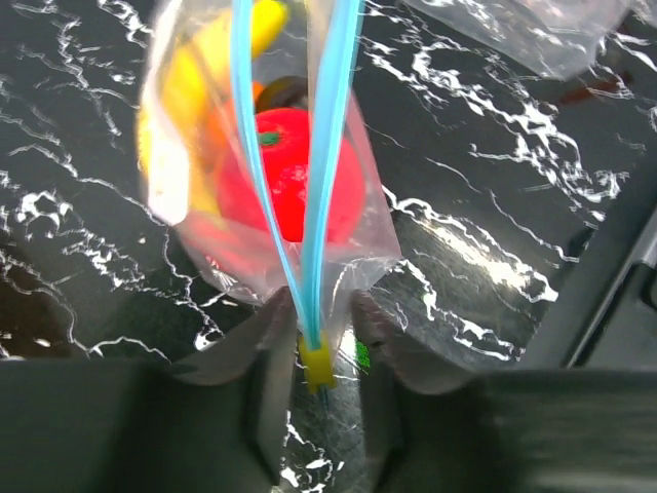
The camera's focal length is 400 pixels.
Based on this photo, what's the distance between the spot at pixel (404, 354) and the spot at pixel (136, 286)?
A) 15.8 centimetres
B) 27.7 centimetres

B)

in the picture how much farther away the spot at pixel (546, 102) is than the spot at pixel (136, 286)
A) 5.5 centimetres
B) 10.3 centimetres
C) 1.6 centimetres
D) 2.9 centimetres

A)

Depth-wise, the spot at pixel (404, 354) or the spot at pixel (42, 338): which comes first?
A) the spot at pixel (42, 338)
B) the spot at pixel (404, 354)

B)

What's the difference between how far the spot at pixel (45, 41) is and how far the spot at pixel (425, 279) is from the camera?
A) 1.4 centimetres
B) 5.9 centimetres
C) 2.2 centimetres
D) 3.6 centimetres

B)

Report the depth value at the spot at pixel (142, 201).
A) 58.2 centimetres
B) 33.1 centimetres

B)

